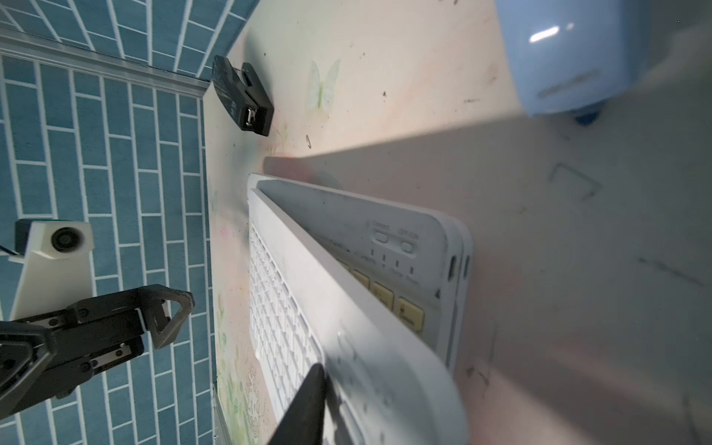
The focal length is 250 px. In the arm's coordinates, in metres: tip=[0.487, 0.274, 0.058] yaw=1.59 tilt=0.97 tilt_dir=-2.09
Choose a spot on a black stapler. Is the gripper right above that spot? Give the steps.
Black stapler: at (243, 98)
Spot straight below the gripper: (428, 341)
Error right in the image ≈ -0.191 m
Error up in the image ≈ 0.167 m
Image right, in the arm's axes = (cos(yaw), sin(yaw)) = (cos(1.59), sin(1.59)) = (-0.019, 1.000)
Image up, in the arm's axes = (-sin(yaw), cos(yaw)) = (-1.000, -0.019)
Move = error right × image right + error up × image up = -0.191 × (-0.019, 1.000) + 0.167 × (-1.000, -0.019) = (-0.163, -0.194) m
New position = tip + move = (0.487, 0.274) + (-0.163, -0.194) = (0.324, 0.080) m
Length of the move = √((-0.163)² + (-0.194)²) = 0.253 m
Lined up (within 0.02 m)? 0.253 ≥ 0.02, so no
